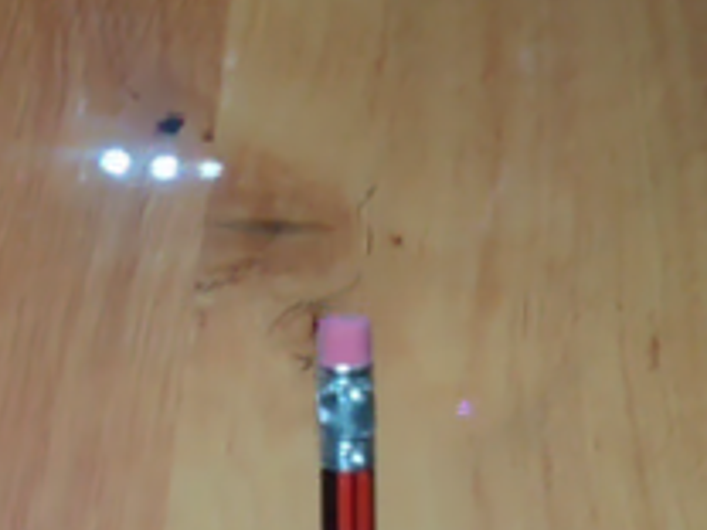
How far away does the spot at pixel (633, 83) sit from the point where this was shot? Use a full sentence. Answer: From the lens, the spot at pixel (633, 83) is about 54.8 centimetres away.
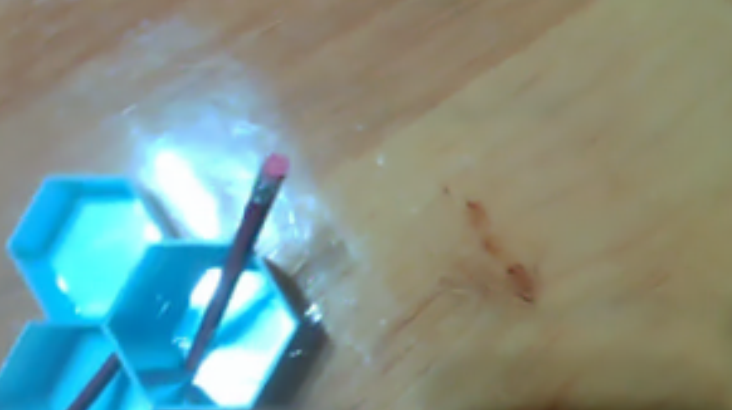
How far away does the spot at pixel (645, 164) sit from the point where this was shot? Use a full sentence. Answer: From the lens, the spot at pixel (645, 164) is about 49.1 centimetres away.
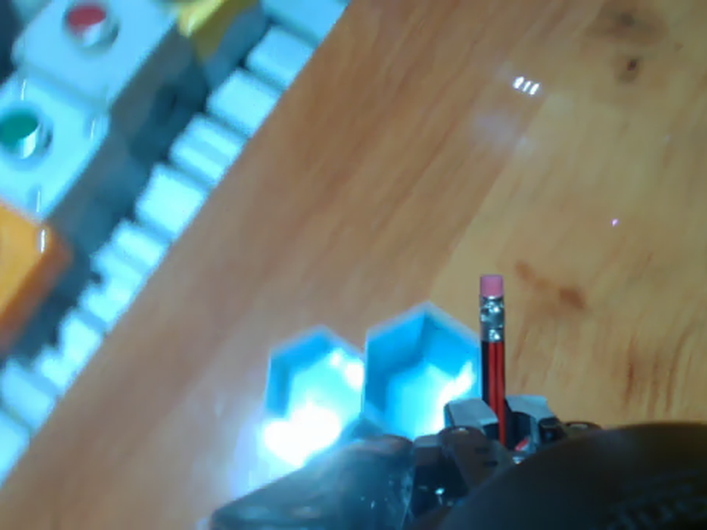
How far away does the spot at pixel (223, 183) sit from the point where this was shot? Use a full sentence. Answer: From the lens, the spot at pixel (223, 183) is about 46.6 centimetres away.
